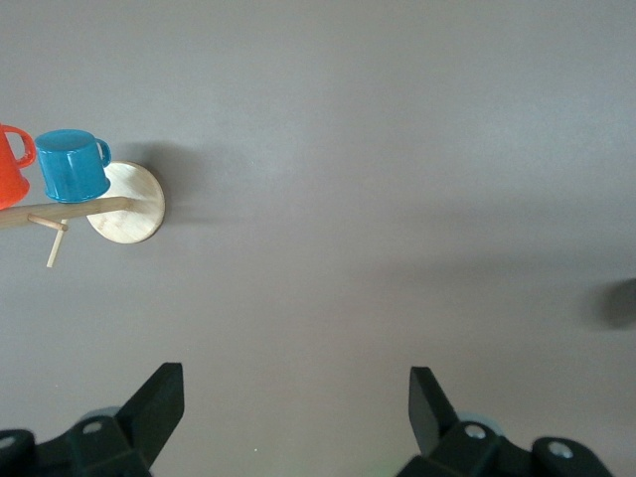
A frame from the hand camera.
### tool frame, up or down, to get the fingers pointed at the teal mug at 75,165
up

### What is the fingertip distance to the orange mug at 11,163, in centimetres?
approx. 36.7 cm

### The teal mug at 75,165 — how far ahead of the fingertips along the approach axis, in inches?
approx. 12.0 in

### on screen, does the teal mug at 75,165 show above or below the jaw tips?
above

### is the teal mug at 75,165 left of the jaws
yes

